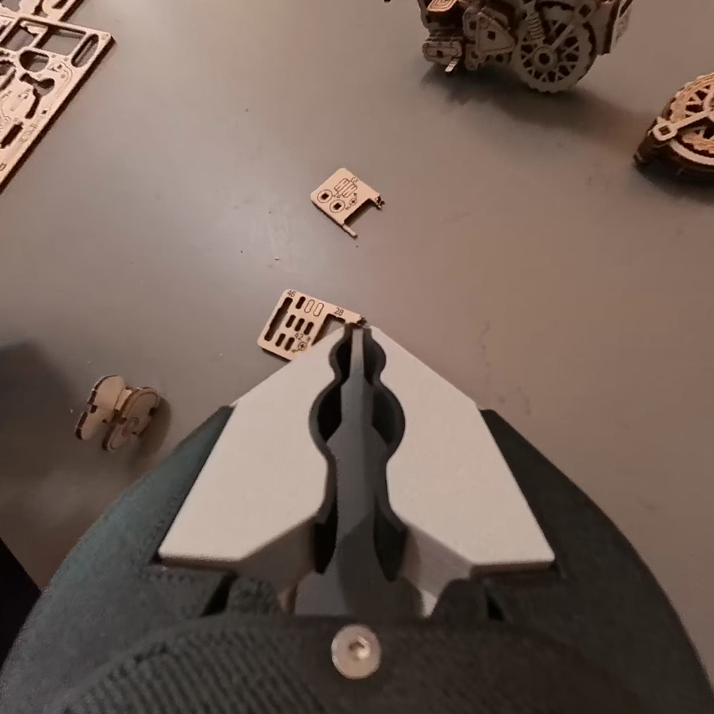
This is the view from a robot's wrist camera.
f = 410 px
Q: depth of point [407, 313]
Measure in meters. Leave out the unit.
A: 0.166
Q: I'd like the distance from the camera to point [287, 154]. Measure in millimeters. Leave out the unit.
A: 210
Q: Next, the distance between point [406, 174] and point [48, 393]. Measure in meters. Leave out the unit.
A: 0.194
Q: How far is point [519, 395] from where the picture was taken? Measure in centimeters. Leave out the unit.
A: 14.6
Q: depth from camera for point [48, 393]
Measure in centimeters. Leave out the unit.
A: 19.3
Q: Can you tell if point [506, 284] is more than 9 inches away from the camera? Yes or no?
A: no
